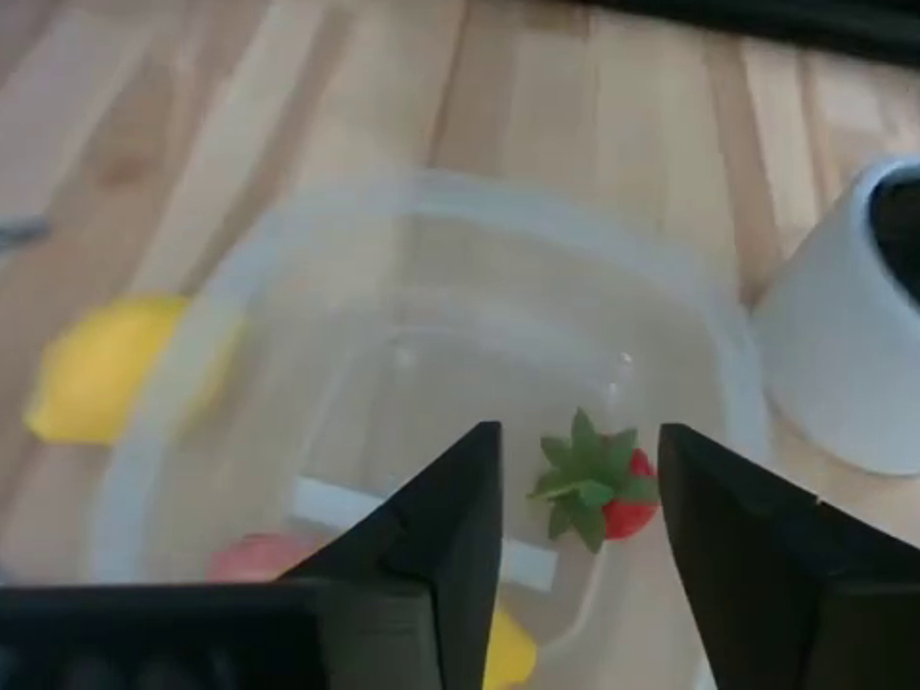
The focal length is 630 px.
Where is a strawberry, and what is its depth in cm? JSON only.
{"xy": [598, 487], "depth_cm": 17.7}
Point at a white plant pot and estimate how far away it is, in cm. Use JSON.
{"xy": [899, 399], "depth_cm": 19.9}
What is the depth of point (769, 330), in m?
0.244
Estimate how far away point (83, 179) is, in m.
0.248
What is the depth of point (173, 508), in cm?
19.0
